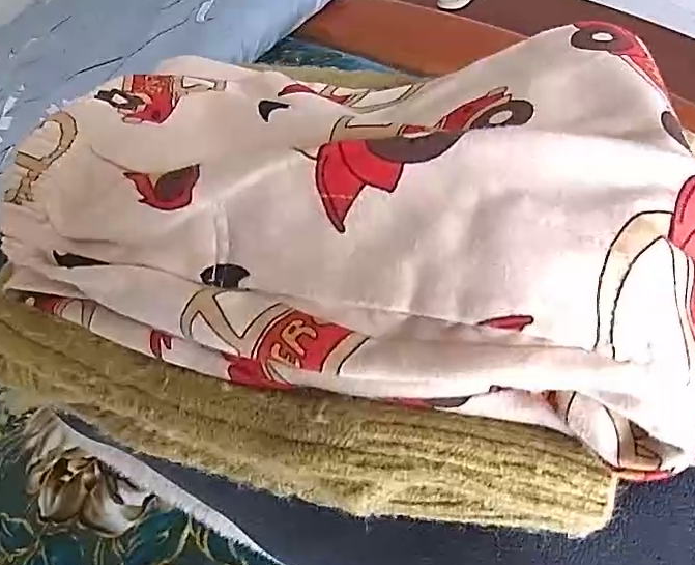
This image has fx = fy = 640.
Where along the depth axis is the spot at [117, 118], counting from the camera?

217 millimetres

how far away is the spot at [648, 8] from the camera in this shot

1328 millimetres

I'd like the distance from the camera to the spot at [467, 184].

129 millimetres

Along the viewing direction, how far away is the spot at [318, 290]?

146 millimetres

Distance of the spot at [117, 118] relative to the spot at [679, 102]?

538 millimetres

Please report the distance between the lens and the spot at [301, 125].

188 millimetres

